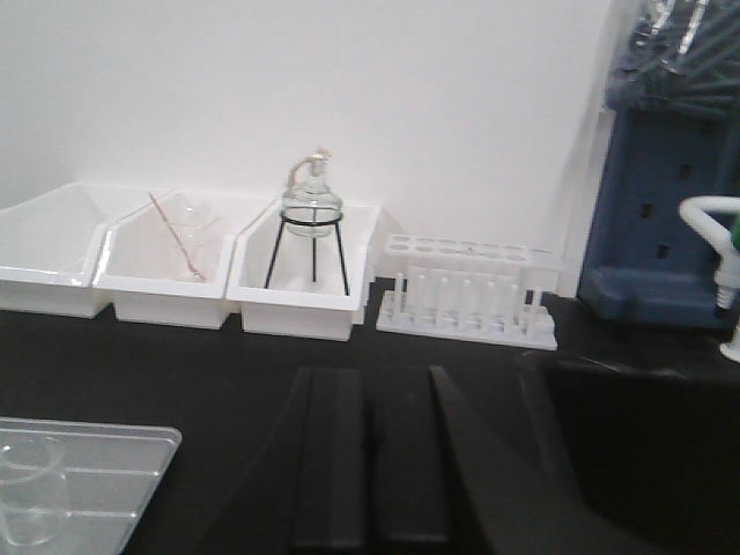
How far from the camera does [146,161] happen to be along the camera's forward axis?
85.8cm

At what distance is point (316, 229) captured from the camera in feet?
2.336

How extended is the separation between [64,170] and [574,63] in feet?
2.464

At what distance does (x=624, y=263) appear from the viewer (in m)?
0.800

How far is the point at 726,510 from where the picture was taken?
577 mm

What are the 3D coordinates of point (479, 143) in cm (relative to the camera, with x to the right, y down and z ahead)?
(15.4, -16.0, 79.5)

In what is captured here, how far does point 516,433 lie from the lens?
54.8 cm

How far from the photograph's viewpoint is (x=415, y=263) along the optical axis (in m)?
0.717

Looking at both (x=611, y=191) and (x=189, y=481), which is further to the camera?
(x=611, y=191)

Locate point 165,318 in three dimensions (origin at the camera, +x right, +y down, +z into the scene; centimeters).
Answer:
(-24.8, 7.3, 70.1)

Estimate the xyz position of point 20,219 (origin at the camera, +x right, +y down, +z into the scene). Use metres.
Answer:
(-0.452, -0.051, 0.749)

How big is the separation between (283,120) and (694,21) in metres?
0.519

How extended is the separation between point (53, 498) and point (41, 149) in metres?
0.611

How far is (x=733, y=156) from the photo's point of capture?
0.729 metres

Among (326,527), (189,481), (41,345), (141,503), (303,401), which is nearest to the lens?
(326,527)

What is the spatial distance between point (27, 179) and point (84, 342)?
0.375 metres

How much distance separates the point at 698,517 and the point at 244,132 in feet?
2.366

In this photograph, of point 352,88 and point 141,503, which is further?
point 352,88

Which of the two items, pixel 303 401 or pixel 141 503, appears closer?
pixel 303 401

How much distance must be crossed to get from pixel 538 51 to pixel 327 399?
74.4 cm

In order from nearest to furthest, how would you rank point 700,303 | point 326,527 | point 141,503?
point 326,527
point 141,503
point 700,303

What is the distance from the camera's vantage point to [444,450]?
0.088 metres

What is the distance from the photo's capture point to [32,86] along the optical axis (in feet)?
2.745
